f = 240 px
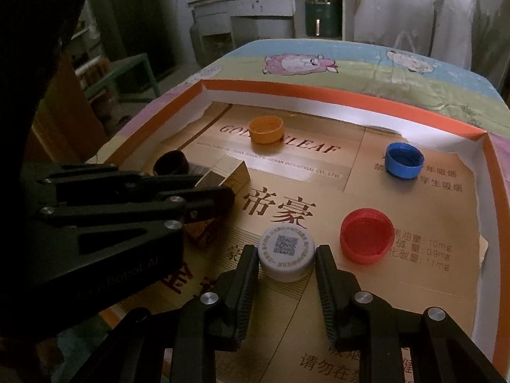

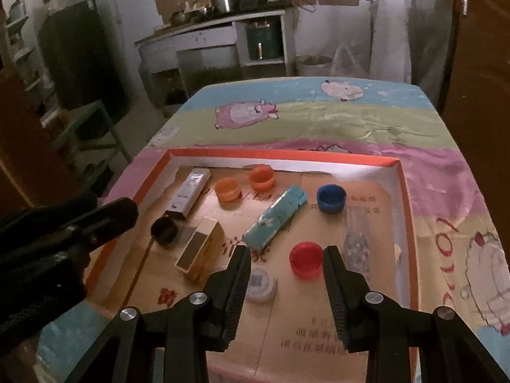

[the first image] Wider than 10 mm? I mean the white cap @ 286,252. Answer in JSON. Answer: {"result": true}
